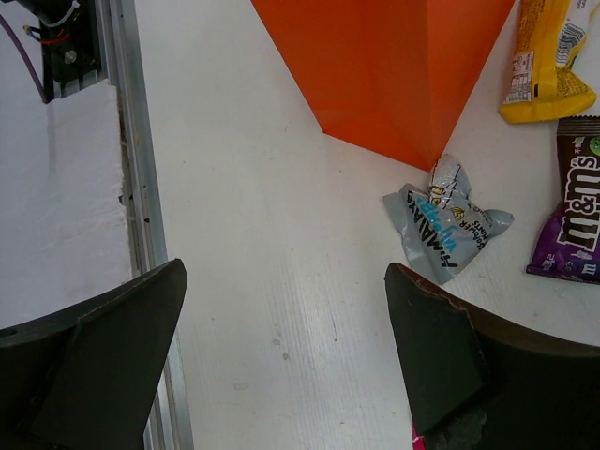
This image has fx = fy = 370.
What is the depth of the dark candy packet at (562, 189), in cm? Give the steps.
Physical size: about 12.4 cm
Endpoints: (562, 119), (562, 277)
Apparent size = 277 - 119 = 158 px
Distance = focal length * physical size / apparent size = 370 * 12.4 / 158 = 29.0 cm
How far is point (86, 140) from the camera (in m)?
0.450
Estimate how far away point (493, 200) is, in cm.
30.4
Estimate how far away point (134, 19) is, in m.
0.467
